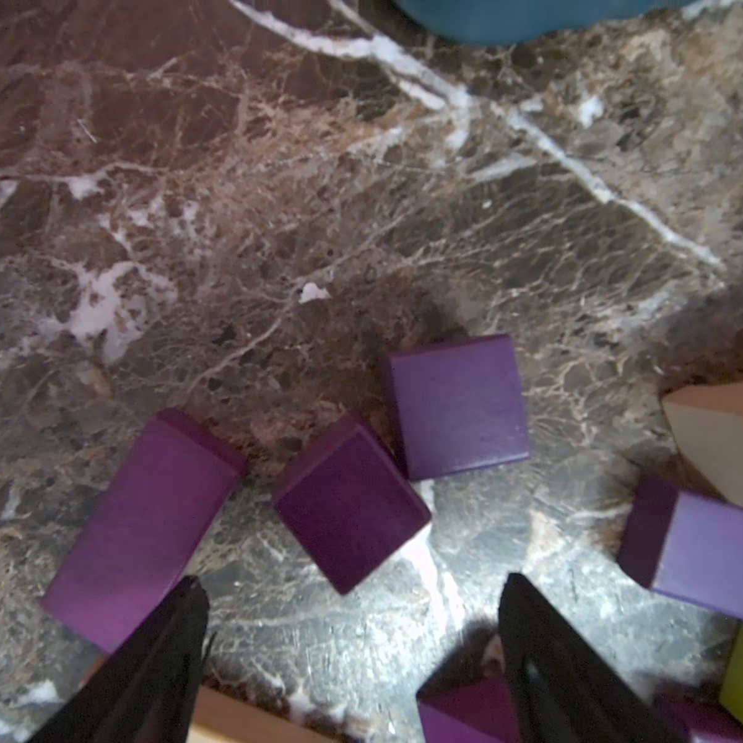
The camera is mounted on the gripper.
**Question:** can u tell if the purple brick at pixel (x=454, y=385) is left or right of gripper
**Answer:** right

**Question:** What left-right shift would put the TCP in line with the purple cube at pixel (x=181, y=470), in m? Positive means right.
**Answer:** -0.046

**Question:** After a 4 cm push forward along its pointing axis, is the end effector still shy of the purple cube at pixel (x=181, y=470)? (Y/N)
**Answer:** N

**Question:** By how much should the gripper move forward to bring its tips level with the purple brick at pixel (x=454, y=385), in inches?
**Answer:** 0.9

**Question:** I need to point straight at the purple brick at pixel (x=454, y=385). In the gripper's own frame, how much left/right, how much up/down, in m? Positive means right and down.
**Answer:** (0.025, -0.038)

